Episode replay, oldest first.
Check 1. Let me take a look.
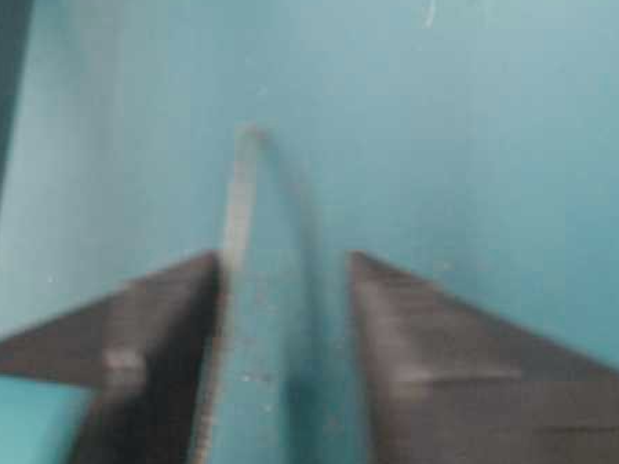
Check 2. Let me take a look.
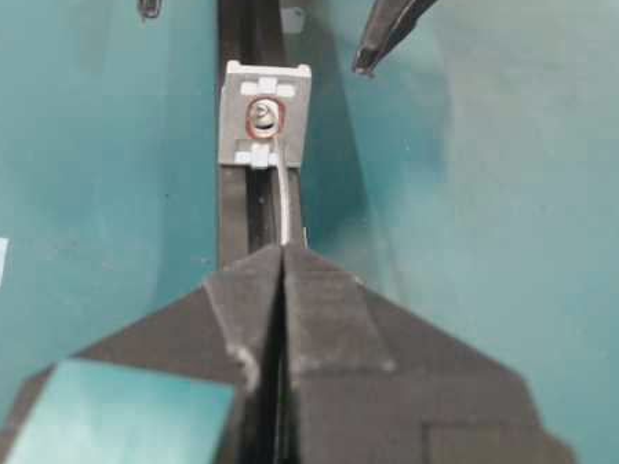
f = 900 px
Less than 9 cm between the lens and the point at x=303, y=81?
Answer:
no
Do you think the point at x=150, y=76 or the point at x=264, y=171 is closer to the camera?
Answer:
the point at x=264, y=171
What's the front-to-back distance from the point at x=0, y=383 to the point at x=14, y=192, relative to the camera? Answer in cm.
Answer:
4.6 cm
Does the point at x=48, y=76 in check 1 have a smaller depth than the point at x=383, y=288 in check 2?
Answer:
yes
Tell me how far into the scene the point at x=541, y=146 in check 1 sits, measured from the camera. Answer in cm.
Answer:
21.3 cm
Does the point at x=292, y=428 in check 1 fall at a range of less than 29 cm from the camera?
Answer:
yes
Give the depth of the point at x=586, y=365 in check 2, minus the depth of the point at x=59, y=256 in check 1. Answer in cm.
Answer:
3.7 cm
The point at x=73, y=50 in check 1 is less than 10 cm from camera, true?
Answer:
no
